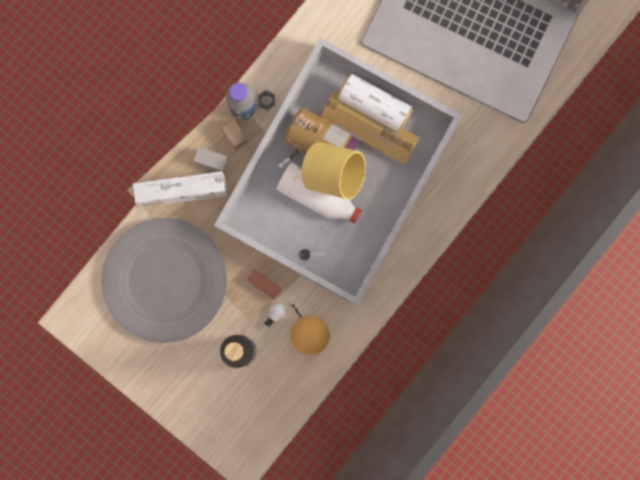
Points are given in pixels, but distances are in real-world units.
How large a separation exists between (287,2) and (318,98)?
87.0cm

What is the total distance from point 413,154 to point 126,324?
0.627 meters

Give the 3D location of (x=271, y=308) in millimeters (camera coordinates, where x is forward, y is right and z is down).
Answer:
(2555, -90, 128)

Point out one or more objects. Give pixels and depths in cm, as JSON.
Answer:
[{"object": "bulb", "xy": [275, 314], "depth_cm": 254.8}, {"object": "mug", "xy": [333, 170], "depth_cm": 242.4}]

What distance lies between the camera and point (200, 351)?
2.568 m

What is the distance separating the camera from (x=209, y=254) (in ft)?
8.428

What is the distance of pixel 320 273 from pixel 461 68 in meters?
0.472

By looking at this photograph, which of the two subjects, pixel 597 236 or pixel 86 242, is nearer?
pixel 597 236

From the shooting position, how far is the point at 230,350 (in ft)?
7.672

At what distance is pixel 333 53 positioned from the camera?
255.4 centimetres

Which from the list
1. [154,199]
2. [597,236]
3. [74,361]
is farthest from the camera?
[74,361]

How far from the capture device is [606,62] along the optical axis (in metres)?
3.400

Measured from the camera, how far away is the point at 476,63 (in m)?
2.601

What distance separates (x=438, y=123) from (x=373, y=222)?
226 mm

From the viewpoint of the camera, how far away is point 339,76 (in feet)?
8.547

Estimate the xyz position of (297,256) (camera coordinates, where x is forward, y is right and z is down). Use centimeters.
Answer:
(257.9, -4.2, 3.1)

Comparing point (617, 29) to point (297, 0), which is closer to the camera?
point (617, 29)

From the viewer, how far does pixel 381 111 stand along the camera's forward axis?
99.12 inches
